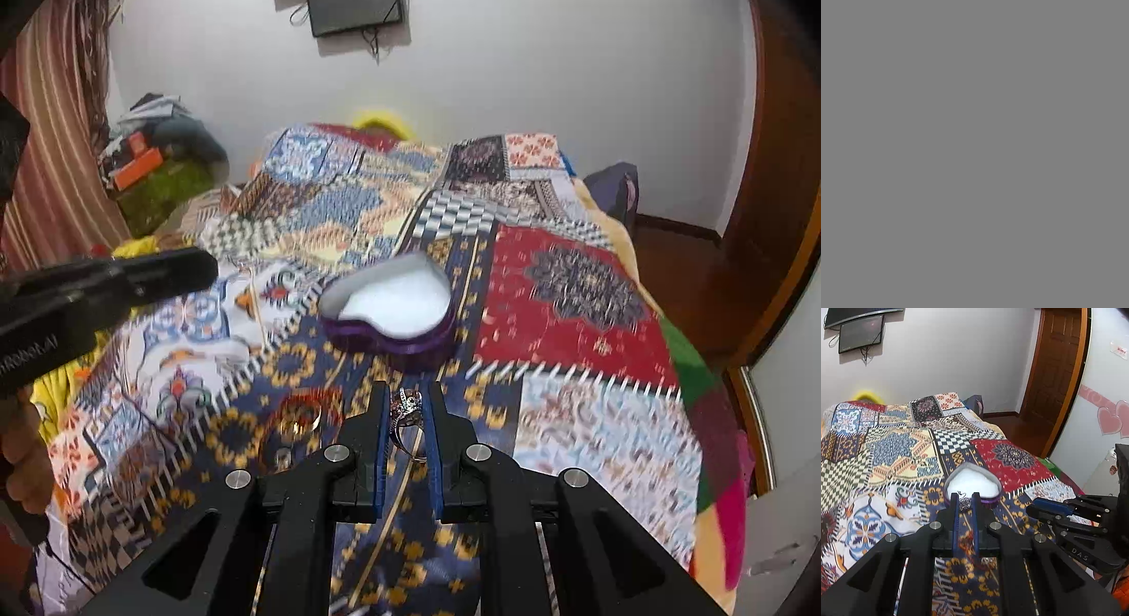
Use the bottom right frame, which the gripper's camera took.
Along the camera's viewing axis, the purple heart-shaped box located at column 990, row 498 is 0.227 meters out.
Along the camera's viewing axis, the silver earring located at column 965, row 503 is 0.223 meters out.
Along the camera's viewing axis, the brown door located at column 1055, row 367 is 1.340 meters out.
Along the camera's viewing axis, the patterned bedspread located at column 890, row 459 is 0.297 meters out.
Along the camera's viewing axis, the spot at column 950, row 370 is 1.274 meters out.
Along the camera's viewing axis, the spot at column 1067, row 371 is 1.224 meters out.
